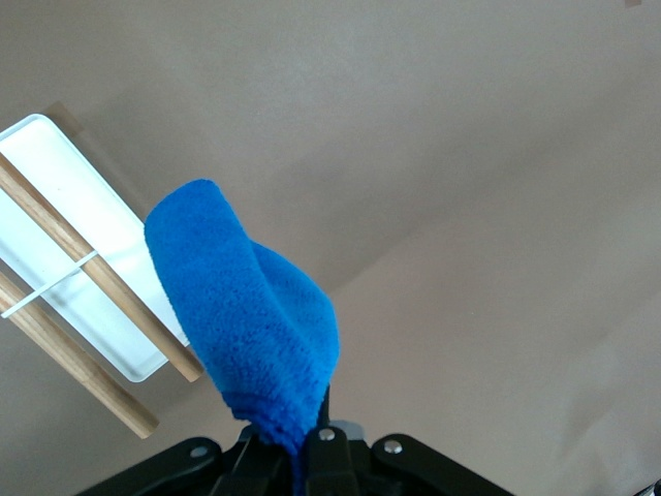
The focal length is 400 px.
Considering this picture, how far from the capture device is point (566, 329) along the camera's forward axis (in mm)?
556

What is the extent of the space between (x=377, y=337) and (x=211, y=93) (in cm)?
31.5

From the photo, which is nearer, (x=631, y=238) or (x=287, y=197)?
(x=287, y=197)

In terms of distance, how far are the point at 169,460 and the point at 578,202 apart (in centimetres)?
59.0

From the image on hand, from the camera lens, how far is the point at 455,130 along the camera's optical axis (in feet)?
1.554

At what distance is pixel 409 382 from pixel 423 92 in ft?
1.125

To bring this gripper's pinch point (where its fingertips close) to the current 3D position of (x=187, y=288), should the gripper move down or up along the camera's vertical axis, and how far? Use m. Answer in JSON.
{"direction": "up", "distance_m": 0.050}

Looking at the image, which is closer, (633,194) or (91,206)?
(91,206)

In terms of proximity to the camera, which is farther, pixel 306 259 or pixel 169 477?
pixel 306 259

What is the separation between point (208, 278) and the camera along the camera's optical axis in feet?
0.441

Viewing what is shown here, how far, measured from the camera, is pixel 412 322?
47.9cm

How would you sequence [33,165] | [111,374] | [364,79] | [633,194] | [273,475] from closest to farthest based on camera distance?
[273,475] → [33,165] → [111,374] → [364,79] → [633,194]

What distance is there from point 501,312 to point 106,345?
45.5 cm

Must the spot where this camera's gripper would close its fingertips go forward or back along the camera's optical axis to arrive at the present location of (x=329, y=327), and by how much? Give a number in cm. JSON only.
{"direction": "back", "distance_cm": 2.1}

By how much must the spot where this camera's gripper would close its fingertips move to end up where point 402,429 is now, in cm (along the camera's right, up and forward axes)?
(9.4, -15.4, 32.4)

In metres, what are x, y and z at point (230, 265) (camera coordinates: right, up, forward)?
(-0.035, -0.004, 0.137)

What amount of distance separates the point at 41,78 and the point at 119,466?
36.8 cm

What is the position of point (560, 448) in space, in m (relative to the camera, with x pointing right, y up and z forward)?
(0.328, -0.284, 0.574)

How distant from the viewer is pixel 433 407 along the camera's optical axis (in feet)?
1.638

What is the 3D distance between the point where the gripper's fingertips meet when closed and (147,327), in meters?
0.183

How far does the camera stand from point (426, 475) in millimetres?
96

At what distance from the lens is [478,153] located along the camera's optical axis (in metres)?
0.486

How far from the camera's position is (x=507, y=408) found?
53.6 cm

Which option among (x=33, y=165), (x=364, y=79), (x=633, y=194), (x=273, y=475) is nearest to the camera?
(x=273, y=475)

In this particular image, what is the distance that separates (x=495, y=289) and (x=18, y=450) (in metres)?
0.534

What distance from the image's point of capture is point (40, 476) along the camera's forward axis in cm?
37.1

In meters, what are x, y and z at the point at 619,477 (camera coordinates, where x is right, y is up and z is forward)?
(0.443, -0.350, 0.618)
